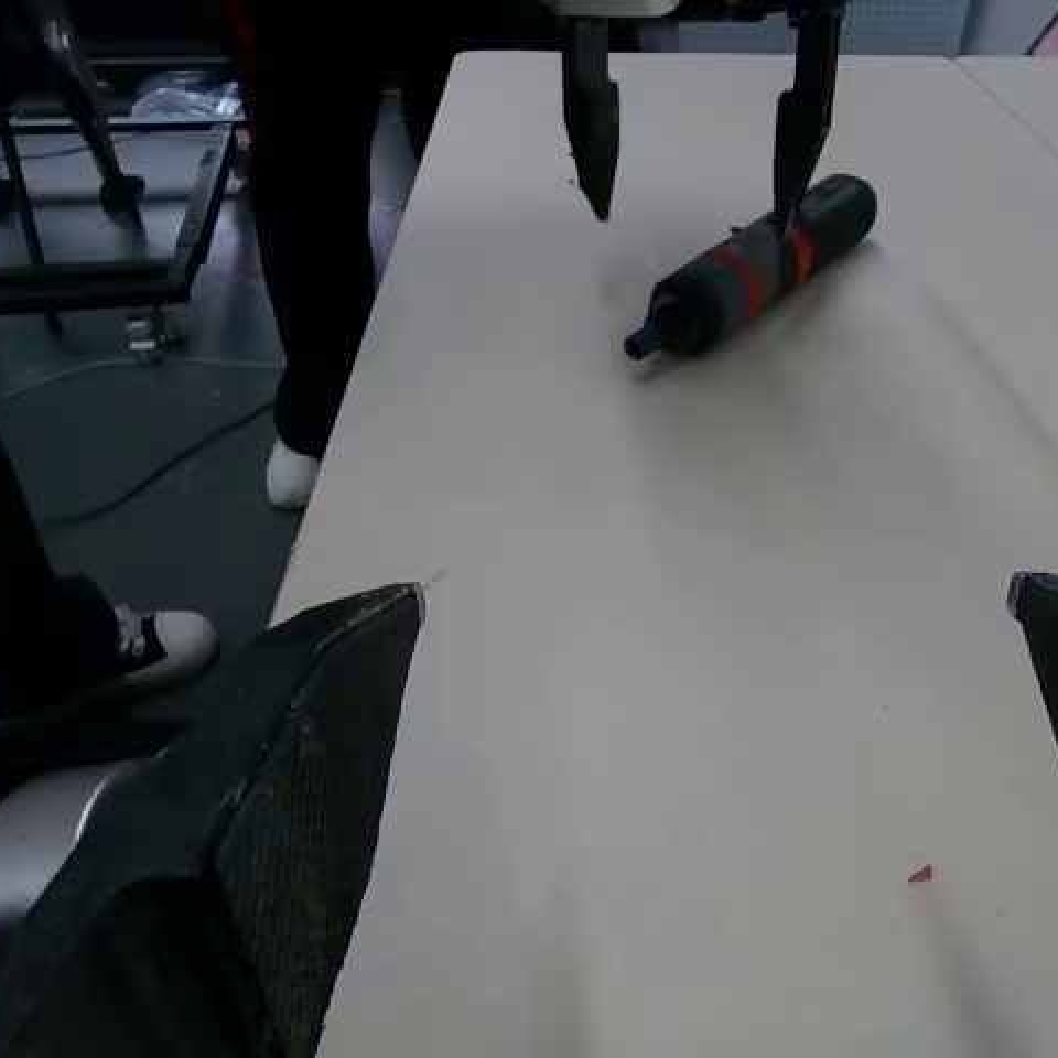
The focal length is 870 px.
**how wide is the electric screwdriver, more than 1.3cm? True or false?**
true

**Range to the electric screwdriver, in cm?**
32.6cm

